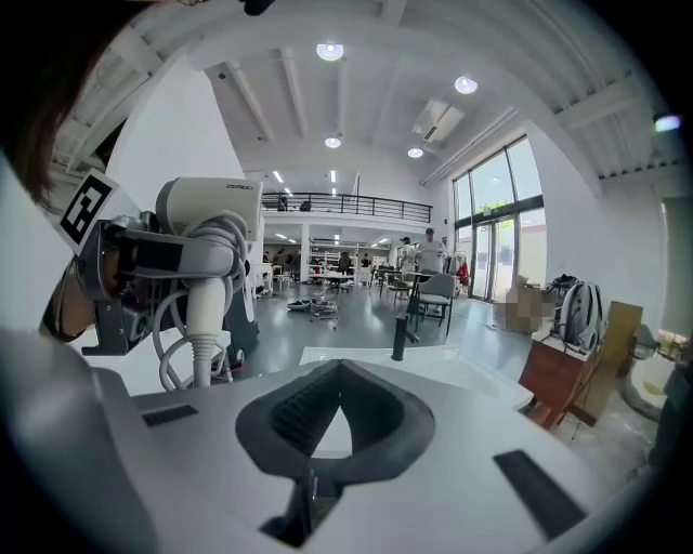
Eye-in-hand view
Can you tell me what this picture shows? It is a fisheye view of a bright, high-ceilinged white workshop or office space, with gripper jaws in the foreground and people, tables and chairs further back.
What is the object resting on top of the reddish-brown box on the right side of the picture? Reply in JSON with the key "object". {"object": "backpack"}
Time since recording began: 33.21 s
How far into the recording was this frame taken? This frame was taken 33.21 s into the recording.
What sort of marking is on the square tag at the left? A black-and-white blocky marker pattern
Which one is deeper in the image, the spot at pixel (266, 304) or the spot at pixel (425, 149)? the spot at pixel (425, 149)
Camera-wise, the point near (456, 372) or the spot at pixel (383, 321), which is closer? the point near (456, 372)
